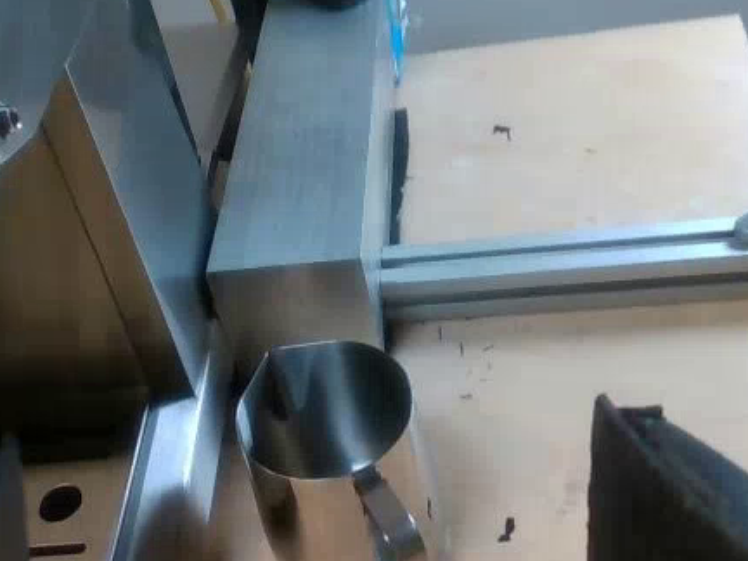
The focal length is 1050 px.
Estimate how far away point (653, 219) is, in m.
0.572
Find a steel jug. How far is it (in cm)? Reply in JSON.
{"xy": [315, 532], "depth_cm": 40.8}
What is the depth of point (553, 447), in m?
0.483
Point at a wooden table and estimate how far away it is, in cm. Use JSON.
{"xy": [584, 115], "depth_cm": 64.9}
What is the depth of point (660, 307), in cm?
53.0
